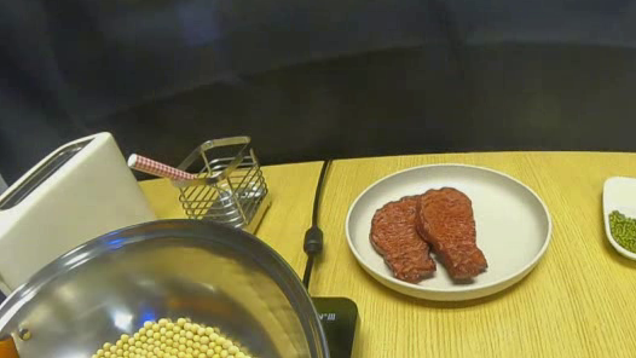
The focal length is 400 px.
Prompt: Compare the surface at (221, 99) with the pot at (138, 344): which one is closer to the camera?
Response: the pot at (138, 344)

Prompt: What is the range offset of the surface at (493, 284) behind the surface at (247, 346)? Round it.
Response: 3 in

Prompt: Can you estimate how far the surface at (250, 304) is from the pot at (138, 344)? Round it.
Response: 4 in

